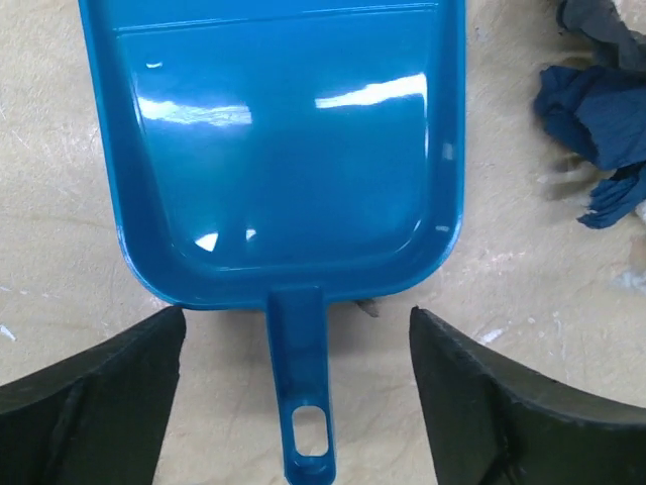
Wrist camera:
dist pixel (253, 96) to pixel (160, 369), in centimeters? Number only. Answer: 9.5
Please determine how far apart pixel (24, 200) and pixel (182, 111) are. In centimeters, please. Number only. Answer: 7.2
How far back from pixel (182, 111) is pixel (243, 425) along the optical axis, in centimeters? Number only. Answer: 3.3
quick check: pixel (643, 383) or pixel (253, 184) closer to cam? Answer: pixel (253, 184)
Give the depth of pixel (253, 96) relative to the camera. In centimeters, please. Number only. Answer: 15.3
Camera-to-pixel (24, 200) range, in centimeters? Number only. Answer: 16.3
How much distance separates the camera from pixel (160, 369), in centimeters? Number only. Answer: 12.4
